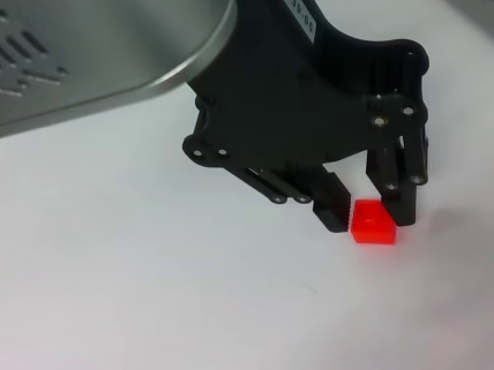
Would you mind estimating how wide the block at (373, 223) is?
1.6cm
